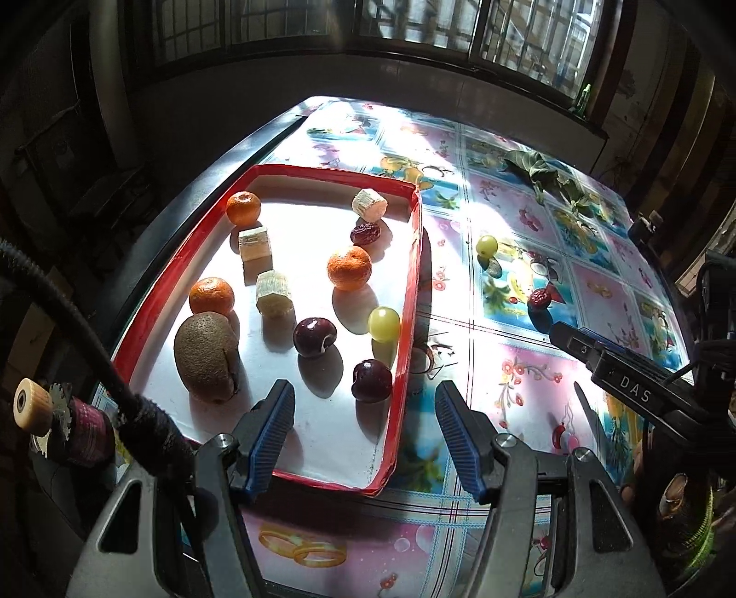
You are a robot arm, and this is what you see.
Prompt: Suppose a light puff of air blows the red date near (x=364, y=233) slightly toward the camera's right. Do the red date and the kiwi end up further apart or closer together?
Response: further apart

Prompt: Would it be false to say the kiwi is to the right of the green grape near (x=384, y=322) from the camera's view?
Response: yes

Prompt: In pixel coordinates with the origin at the top-left and y increasing downward, which has the smaller y value: the red date or the kiwi?
Response: the red date

Prompt: Sweeping a ruler's edge top-to-bottom across the picture, which object does it meet first, the red date or the kiwi?
Response: the red date

Prompt: Consider two claims. First: the red date is farther from the lens than the kiwi. Second: the kiwi is farther from the lens than the red date. Which one is correct, the first claim or the second claim?
Response: the first claim

Prompt: In a depth map from this camera where larger values mean farther, would the kiwi have a larger value than the red date?
Response: no

